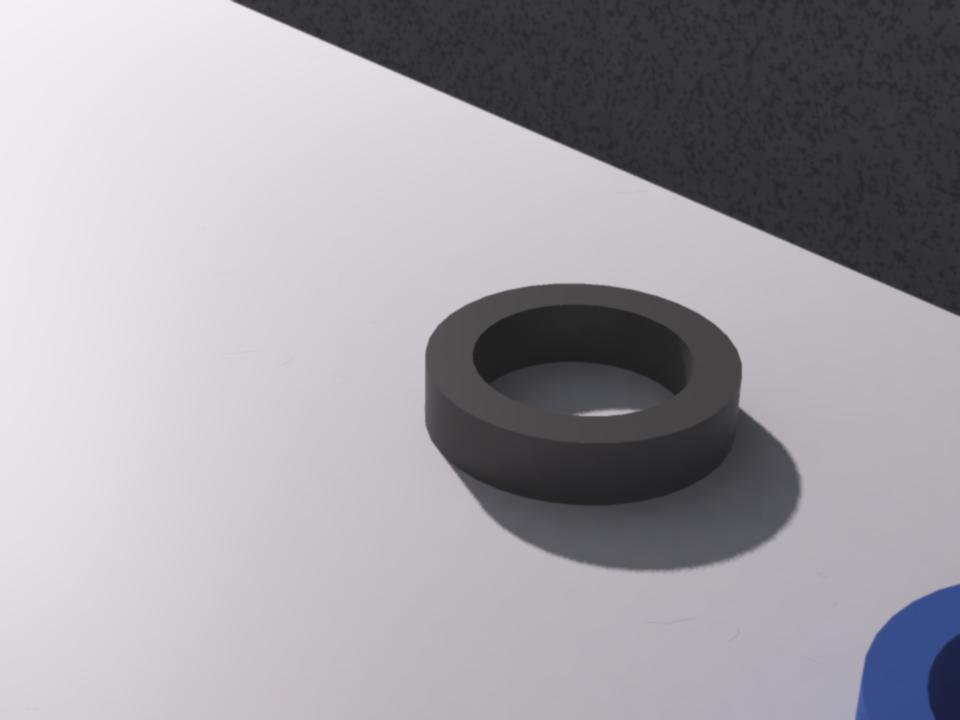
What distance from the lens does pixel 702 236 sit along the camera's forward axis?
30.66 inches

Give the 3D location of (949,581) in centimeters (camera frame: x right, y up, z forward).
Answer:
(14.4, -6.8, 57.6)

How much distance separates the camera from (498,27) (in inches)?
48.79

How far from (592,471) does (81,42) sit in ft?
1.542

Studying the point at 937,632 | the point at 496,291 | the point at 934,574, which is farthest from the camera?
the point at 496,291

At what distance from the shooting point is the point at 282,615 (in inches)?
21.83

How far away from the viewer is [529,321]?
0.673 meters

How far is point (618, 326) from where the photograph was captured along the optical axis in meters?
0.676

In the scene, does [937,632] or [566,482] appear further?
[566,482]

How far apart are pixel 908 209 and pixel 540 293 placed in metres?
0.424

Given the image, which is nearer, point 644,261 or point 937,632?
point 937,632

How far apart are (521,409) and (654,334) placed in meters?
0.078

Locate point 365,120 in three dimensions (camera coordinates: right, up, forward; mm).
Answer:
(-53, 112, 876)

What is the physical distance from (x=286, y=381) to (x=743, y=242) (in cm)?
21.4

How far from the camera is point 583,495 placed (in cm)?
60.5

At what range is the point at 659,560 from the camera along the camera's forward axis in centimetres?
58.2

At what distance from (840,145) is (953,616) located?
24.24 inches

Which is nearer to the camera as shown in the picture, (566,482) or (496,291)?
(566,482)

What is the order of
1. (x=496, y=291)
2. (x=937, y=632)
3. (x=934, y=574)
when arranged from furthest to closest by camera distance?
(x=496, y=291) > (x=934, y=574) > (x=937, y=632)

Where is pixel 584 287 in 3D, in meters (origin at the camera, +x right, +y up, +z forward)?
(0.038, 0.027, 0.686)

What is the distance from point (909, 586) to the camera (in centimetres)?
57.4

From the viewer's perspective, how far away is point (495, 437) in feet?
1.985

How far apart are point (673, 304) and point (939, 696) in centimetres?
22.7
